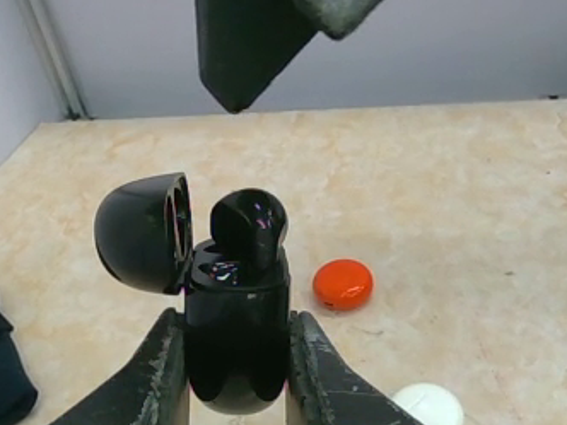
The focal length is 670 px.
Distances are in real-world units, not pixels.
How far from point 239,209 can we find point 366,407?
4.4cm

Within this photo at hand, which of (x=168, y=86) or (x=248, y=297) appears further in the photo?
(x=168, y=86)

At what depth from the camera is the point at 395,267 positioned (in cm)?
57.4

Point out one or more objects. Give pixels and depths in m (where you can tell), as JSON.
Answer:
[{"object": "charging case", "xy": [238, 335], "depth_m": 0.119}, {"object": "white puck", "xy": [429, 412]}, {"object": "black earbud", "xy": [246, 222], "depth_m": 0.122}, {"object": "table", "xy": [485, 192], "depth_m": 0.635}, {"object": "orange-red puck", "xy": [344, 284], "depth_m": 0.540}]

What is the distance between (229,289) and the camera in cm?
11.7

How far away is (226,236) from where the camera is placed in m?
0.124

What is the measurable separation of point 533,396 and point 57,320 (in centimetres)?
39.8

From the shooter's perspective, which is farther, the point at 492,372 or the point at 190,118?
the point at 190,118

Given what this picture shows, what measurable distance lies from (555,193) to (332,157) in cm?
22.6

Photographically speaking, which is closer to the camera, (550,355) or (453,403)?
(453,403)

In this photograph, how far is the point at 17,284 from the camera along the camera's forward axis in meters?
0.642

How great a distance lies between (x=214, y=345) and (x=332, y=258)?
0.479 metres

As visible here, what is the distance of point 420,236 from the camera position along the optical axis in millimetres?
600

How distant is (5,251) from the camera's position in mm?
691

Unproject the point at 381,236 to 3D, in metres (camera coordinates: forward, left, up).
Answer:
(0.609, -0.088, -0.022)

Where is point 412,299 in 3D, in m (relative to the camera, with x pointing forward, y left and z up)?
(0.538, -0.102, -0.070)

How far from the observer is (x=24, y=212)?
750 millimetres

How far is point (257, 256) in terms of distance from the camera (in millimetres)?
122
